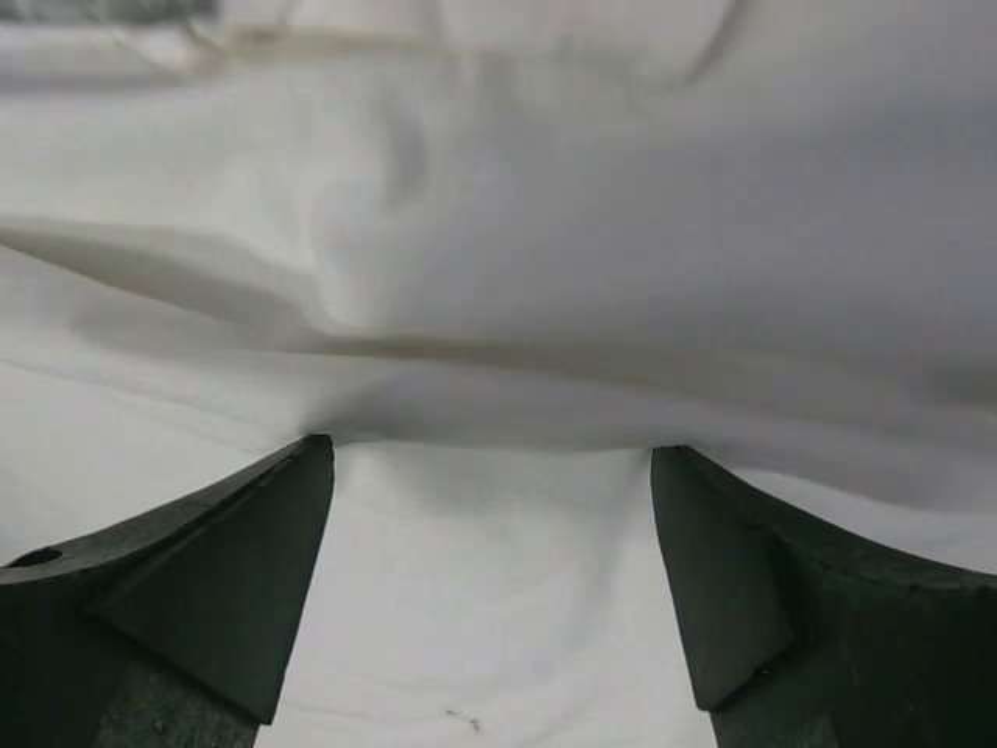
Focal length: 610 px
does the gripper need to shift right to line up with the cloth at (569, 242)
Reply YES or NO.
YES.
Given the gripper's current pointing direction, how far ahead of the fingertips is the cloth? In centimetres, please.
Estimated 2.2 centimeters.
